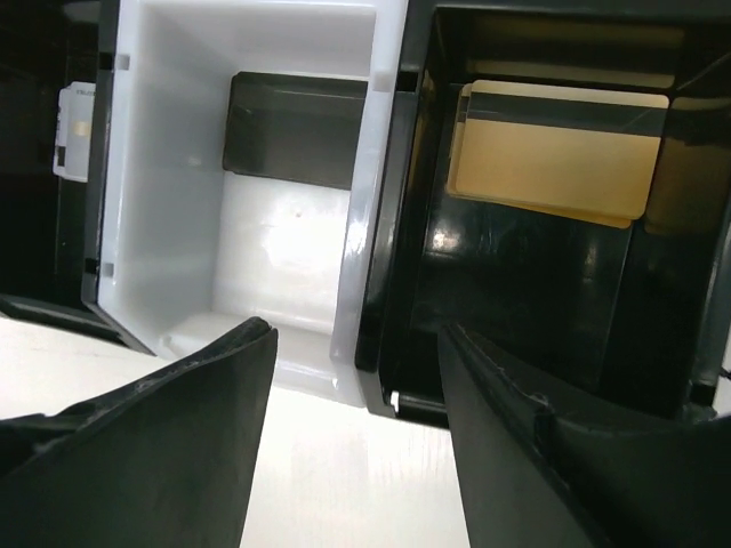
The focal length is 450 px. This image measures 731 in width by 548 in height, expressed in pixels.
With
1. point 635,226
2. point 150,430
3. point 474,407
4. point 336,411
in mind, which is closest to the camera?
point 150,430

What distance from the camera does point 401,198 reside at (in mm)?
162

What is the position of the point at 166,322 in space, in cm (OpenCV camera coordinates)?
(-10.3, 2.7, 23.3)

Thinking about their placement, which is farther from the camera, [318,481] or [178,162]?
[318,481]

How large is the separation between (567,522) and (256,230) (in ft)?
0.751

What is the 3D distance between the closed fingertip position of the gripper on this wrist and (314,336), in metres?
0.106

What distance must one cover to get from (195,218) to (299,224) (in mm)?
57

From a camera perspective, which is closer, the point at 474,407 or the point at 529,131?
the point at 474,407

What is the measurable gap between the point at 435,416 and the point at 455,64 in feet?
0.518

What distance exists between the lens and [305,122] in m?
0.243

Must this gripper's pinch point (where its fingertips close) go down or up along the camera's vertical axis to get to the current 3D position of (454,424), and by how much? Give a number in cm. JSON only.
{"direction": "down", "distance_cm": 2.4}

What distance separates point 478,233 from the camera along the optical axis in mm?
229

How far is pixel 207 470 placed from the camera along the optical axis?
0.278 ft

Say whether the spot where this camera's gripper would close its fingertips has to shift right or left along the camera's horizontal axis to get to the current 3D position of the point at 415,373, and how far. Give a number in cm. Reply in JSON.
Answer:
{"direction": "right", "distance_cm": 2.8}

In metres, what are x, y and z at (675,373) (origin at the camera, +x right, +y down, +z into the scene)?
(0.108, 0.036, 0.154)

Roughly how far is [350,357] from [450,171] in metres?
0.108

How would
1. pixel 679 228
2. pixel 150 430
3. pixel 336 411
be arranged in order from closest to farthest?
pixel 150 430 → pixel 679 228 → pixel 336 411

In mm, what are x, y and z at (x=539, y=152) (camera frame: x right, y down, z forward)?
(84, -56, 211)

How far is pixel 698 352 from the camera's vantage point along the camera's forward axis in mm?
144

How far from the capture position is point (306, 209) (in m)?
0.256

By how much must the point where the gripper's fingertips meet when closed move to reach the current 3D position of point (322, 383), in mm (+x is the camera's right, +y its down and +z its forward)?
(-17, 35, 65)

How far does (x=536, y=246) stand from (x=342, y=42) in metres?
0.133

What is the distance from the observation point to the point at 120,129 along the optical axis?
7.52 inches

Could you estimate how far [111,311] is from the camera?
0.662ft

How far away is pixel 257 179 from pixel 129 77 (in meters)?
0.087

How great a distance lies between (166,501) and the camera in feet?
0.223

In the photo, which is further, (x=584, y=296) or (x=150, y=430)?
(x=584, y=296)
